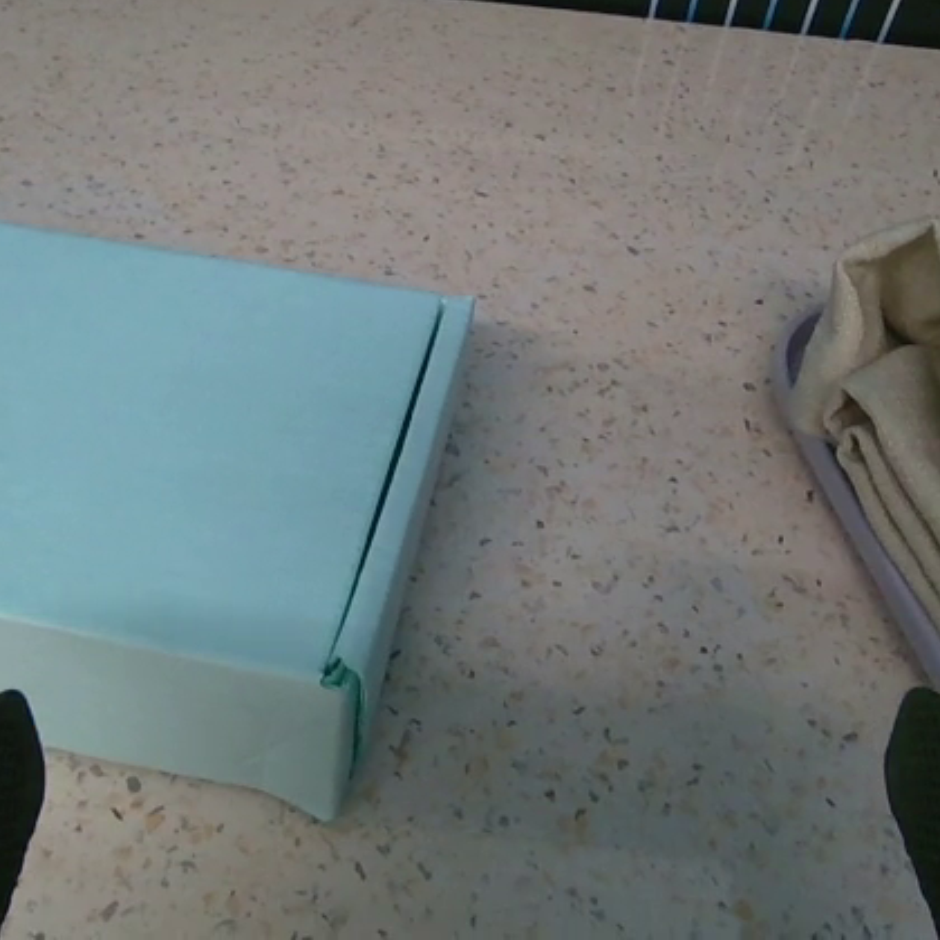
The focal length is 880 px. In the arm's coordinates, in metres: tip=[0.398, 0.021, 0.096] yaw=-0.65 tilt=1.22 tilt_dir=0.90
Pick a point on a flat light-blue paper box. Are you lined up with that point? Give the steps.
Flat light-blue paper box: at (68, 468)
Spot straight below the gripper: below the picture
Error right in the picture ~ -0.074 m
Error up in the picture ~ 0.069 m
Picture right, in the arm's axes = (cos(yaw), sin(yaw)) = (cos(-0.65), sin(-0.65)) = (0.796, -0.605)
Picture up, in the arm's axes = (-sin(yaw), cos(yaw)) = (0.605, 0.796)
Move = error right * picture right + error up * picture up = -0.074 * (0.796, -0.605) + 0.069 * (0.605, 0.796) = (-0.017, 0.100) m
Target = tip + move = (0.398, 0.021) + (-0.017, 0.100) = (0.381, 0.121) m
Distance to move = sqrt((-0.017)**2 + 0.100**2) = 0.101 m
Lined up (within 0.02 m)? 0.101 >= 0.02, so no
